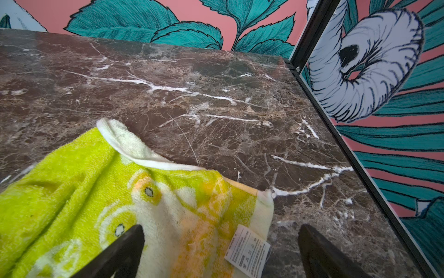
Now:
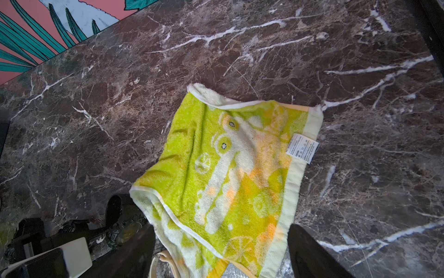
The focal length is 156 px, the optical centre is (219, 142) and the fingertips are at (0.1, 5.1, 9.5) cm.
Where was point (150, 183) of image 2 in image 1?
out of view
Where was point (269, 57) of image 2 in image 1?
[217, 125]
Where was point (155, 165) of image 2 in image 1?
out of view
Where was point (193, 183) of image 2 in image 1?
out of view
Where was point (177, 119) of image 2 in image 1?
[51, 163]
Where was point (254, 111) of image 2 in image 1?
[188, 179]
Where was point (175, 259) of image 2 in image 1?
out of view
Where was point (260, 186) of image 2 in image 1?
out of view
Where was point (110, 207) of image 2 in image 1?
out of view
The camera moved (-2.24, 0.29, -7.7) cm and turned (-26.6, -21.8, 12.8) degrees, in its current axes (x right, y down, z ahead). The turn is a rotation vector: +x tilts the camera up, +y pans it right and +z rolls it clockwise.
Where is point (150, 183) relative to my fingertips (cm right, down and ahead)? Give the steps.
Match in image 1: out of view, so can't triangulate
Depth by eye: about 24.9 cm
Right of the camera: about -11.1 cm
Down from the camera: about 6.1 cm
Offset = (right, down, depth) - fingertips = (-11.1, 6.1, 24.9) - (0.1, 5.1, 9.5) = (-11.2, 1.0, 15.4) cm
Between the fingers? no
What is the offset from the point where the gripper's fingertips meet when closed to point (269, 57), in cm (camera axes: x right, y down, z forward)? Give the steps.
Match in image 1: (217, 125)
Lens distortion: small, but non-square pixels can throw off triangulation
Depth by eye: about 25.7 cm
Right of the camera: about 8.2 cm
Down from the camera: about -13.1 cm
Offset = (right, down, depth) - fingertips = (8.2, -13.1, 25.7) - (0.1, 5.1, 9.5) = (8.1, -18.2, 16.2) cm
Between the fingers? no
